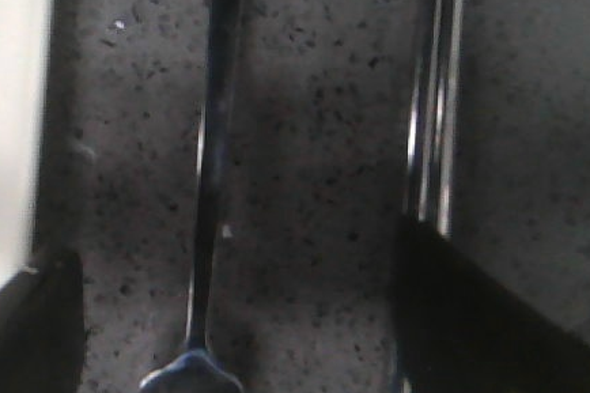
Suppose a hand passes sideways just in front of the lens, blocking the fork at x=215, y=138 earlier than the chopsticks at x=441, y=41. From which side, right or left, did it enter? -> left
Coming at the chopsticks at x=441, y=41 from the side nearest the gripper: is that from the right or left in the image? -> left
After a quarter turn clockwise of the image, which of the fork at x=215, y=138 or the chopsticks at x=441, y=41 lies closer to the right edge? -> the chopsticks
